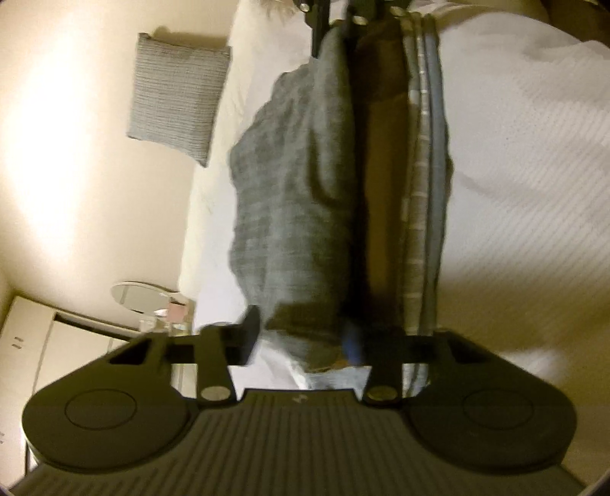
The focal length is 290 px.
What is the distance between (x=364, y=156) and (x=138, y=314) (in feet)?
6.927

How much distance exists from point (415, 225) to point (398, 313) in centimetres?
4.3

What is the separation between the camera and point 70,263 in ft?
4.530

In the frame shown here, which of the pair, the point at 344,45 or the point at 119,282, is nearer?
the point at 344,45

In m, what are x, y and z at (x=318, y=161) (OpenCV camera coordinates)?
(0.008, -0.043, 0.139)

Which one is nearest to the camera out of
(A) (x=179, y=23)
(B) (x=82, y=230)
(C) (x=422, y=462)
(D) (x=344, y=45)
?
(C) (x=422, y=462)

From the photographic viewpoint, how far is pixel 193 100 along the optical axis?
0.768m

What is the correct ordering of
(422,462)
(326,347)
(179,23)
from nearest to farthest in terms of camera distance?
(422,462) → (326,347) → (179,23)

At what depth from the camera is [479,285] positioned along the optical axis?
108 mm

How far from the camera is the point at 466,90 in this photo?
0.397 feet

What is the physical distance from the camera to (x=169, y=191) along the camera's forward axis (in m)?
1.162

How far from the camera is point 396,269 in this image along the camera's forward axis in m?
0.131

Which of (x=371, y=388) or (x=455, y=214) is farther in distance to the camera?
(x=455, y=214)

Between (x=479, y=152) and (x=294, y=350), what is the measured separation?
13.0cm

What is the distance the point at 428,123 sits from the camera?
131 millimetres

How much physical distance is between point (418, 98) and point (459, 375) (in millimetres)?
137

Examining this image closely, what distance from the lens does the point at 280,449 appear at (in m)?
0.044

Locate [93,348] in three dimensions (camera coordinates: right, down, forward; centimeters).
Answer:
(-157.9, 77.2, 162.5)

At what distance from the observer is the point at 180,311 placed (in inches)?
65.54

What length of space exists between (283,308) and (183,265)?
52.72 inches

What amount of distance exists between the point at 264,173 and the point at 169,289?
163.6 centimetres

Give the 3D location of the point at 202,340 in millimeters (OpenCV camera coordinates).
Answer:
(-34, 32, 90)
